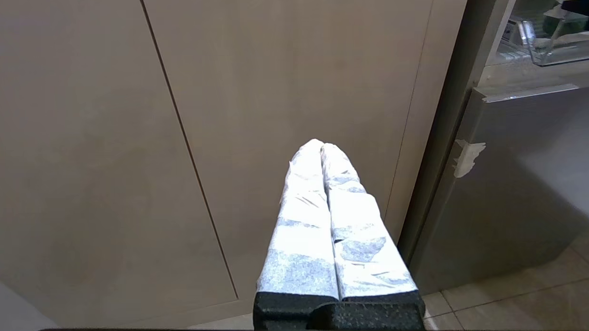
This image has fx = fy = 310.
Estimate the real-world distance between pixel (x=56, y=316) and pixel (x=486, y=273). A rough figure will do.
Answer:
Best guess: 1311 mm.
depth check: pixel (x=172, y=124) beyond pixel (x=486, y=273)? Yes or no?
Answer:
No.
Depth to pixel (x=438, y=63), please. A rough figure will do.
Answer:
Pixel (x=438, y=63) sits about 587 mm away.
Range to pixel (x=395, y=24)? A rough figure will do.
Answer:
523 mm.
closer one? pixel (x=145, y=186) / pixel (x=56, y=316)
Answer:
Closer: pixel (x=145, y=186)
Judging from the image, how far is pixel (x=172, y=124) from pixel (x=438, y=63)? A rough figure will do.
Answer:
Looks like 504 mm.
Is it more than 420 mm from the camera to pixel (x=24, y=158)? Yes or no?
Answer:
Yes.
